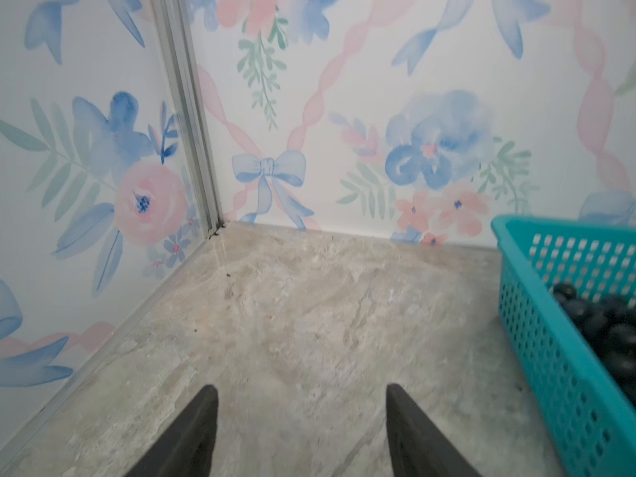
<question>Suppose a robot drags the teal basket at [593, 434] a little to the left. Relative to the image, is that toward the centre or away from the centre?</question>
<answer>toward the centre</answer>
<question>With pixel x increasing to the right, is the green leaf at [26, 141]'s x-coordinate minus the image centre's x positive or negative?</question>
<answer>negative</answer>
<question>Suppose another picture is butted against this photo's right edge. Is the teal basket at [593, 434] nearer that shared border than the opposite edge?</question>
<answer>yes</answer>
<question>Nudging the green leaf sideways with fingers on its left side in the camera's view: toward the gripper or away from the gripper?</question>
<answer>toward the gripper</answer>
